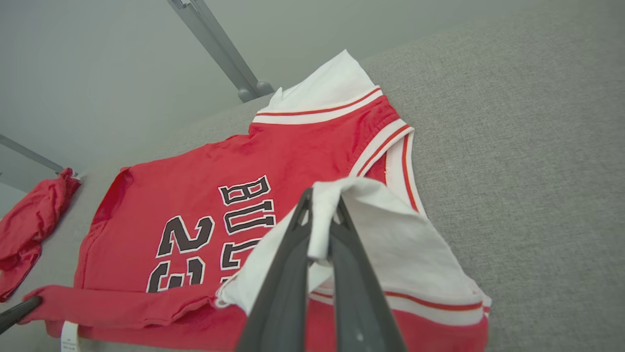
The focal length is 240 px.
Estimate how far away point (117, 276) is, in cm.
27.1
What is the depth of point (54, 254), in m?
0.359
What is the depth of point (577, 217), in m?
0.149
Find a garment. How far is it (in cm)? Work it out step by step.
Pixel: (330, 133)
Edges: (79, 330), (389, 104)
Span in pixels = sqrt((389 - 79)^2 + (330 - 104)^2) = 384 px
Physical span: about 39.6 cm
Depth = focal length * physical span / span in pixels = 240 * 39.6 / 384 = 24.8 cm
